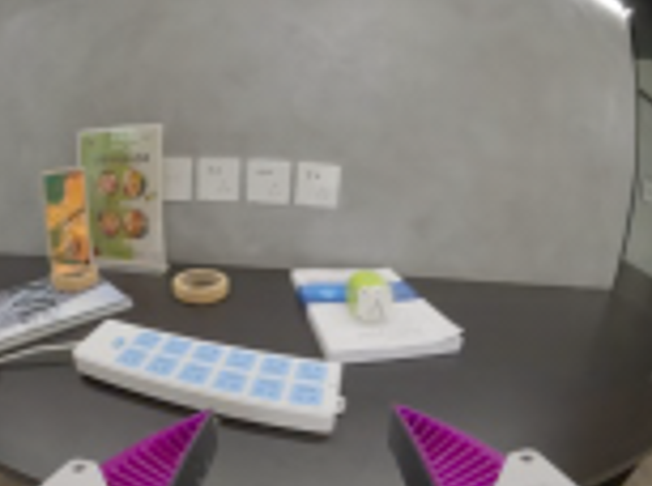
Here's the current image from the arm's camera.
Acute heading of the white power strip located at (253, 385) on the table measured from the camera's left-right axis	5 degrees
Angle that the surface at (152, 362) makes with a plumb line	89 degrees
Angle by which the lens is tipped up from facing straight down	74 degrees
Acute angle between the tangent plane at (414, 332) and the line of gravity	87 degrees
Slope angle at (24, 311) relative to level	1 degree
